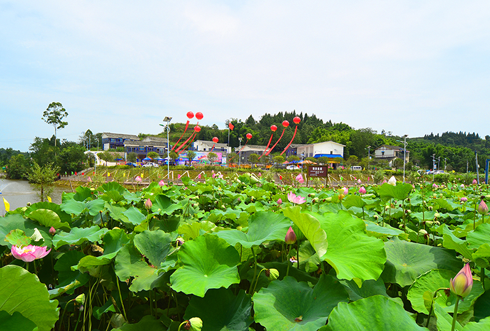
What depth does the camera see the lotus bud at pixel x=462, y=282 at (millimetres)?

Maybe 1327 millimetres.

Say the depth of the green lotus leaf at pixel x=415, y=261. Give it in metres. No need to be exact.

1.56 metres.

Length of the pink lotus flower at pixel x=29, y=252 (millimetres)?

197 millimetres.

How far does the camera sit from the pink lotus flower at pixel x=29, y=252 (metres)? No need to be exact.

The camera is 1.55 metres from the pink lotus flower at pixel x=29, y=252.

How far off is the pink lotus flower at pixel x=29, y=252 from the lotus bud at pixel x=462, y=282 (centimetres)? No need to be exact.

About 205 centimetres.

